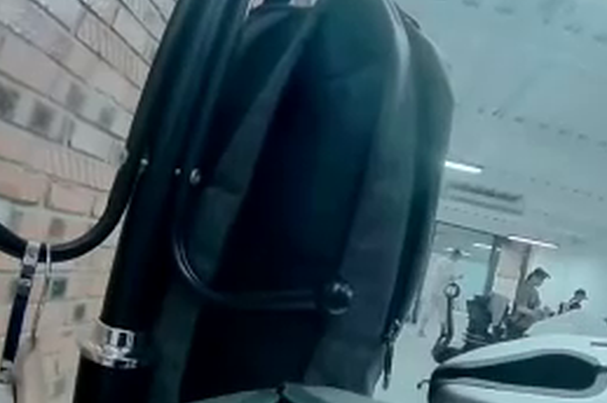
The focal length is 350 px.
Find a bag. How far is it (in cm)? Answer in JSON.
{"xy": [329, 132], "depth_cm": 20.3}
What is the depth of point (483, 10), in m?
1.96
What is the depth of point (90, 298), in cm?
74.3
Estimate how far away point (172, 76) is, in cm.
21.8
